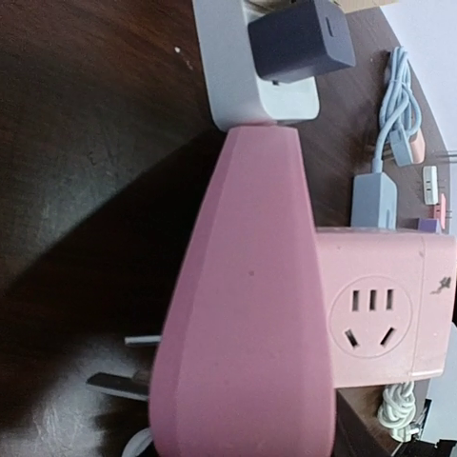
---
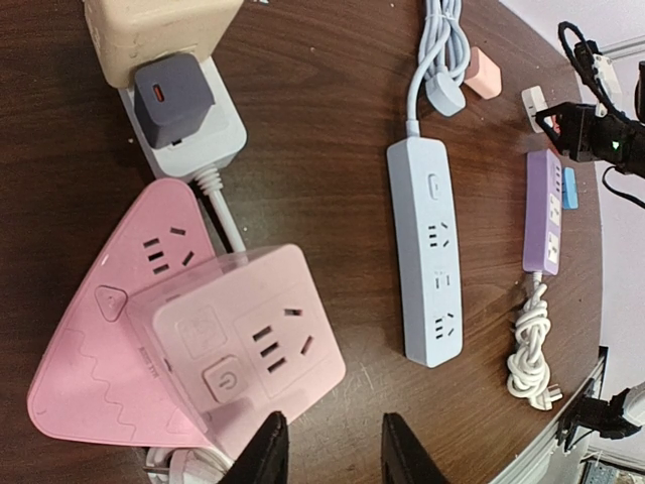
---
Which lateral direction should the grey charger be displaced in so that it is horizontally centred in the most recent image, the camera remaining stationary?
Right

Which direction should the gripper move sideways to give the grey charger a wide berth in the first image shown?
Left

